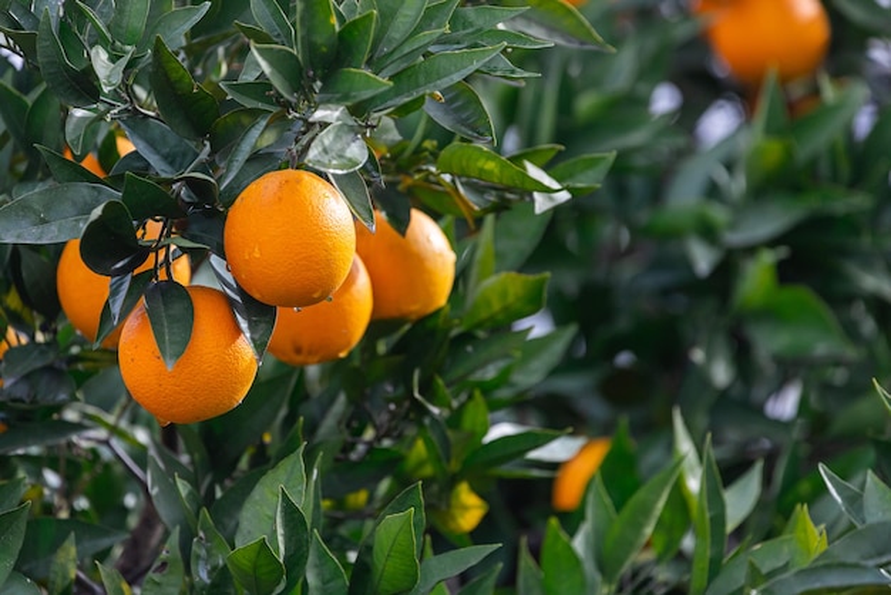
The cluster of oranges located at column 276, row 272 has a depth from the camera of 1.09 m.
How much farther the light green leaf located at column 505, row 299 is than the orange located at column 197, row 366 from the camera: 0.29 m.
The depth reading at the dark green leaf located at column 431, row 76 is 1.12 m.
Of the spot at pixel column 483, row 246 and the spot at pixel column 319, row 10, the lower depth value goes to the spot at pixel column 319, row 10.
